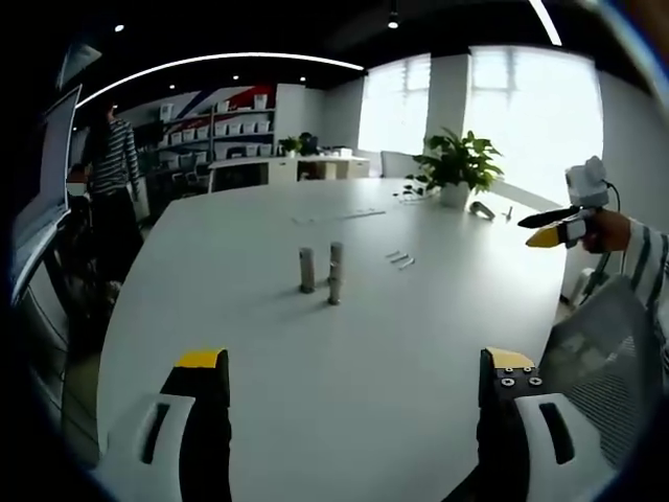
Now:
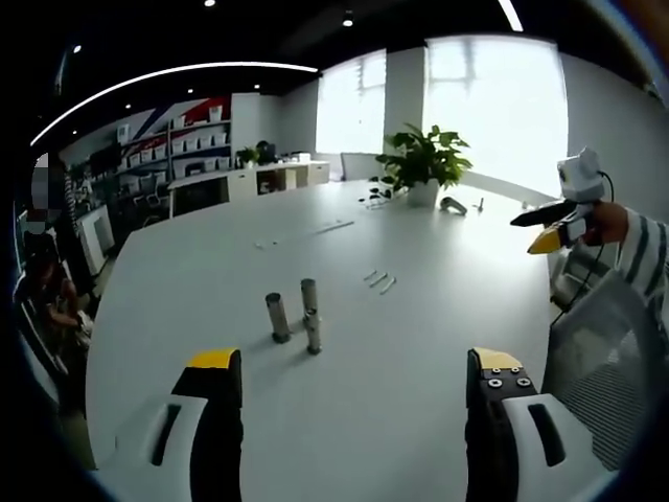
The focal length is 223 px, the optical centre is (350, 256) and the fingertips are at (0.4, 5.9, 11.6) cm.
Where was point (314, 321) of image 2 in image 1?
[337, 272]
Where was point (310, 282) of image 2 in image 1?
[339, 245]
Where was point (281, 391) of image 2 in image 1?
[299, 330]
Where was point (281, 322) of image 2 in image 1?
[309, 277]
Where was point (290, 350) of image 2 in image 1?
[312, 300]
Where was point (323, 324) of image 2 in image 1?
[345, 286]
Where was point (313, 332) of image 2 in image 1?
[335, 283]
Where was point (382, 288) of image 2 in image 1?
[401, 265]
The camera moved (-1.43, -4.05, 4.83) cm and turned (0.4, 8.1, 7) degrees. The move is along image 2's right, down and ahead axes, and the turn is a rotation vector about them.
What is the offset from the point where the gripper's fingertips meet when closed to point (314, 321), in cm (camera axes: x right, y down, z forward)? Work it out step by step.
In image 1: (337, 272)
Lens distortion: small
Corrected for the turn = (337, 272) rotated by (-0.4, -8.1, -7) degrees = (307, 277)
Parallax in y = 277 - 321 = -44 px
Pixels from centre = 277 - 256 = 21 px
Depth = (focal length * move down - pixels from centre * move ahead) / parallax = (223 * (-4.05) - 21 * 4.83) / (-44) = (-903.15 - 101.43) / (-44) = -1004.58 / (-44) = 22.8 cm
Right of the camera ≈ -3.9 cm
Down from the camera ≈ 6.9 cm
From the fingertips = (right, down, depth) - fingertips = (-3.9, 6.9, 22.8) - (0.4, 5.9, 11.6) = (-4.3, 1.0, 11.2) cm
Between the fingers? no
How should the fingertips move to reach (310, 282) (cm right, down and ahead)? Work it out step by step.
In image 1: (339, 245)
Lens distortion: small
Corrected for the turn = (339, 245) rotated by (-0.4, -8.1, -7) degrees = (306, 250)
Parallax in y = 250 - 282 = -32 px
Pixels from centre = 250 - 256 = -6 px
Depth = (focal length * move down - pixels from centre * move ahead) / parallax = (223 * (-4.05) - (-6) * 4.83) / (-32) = (-903.15 - (-28.98)) / (-32) = -874.17 / (-32) = 27.3 cm
Right of the camera = (x - centre x) * depth / focal length = (310 - 350) * 27.3 / 223 = -4.9 cm
Down from the camera = (y - centre y) * depth / focal length = (282 - 256) * 27.3 / 223 = 3.2 cm
From the fingertips = (right, down, depth) - fingertips = (-4.9, 3.2, 27.3) - (0.4, 5.9, 11.6) = (-5.3, -2.7, 15.7) cm
Between the fingers? no
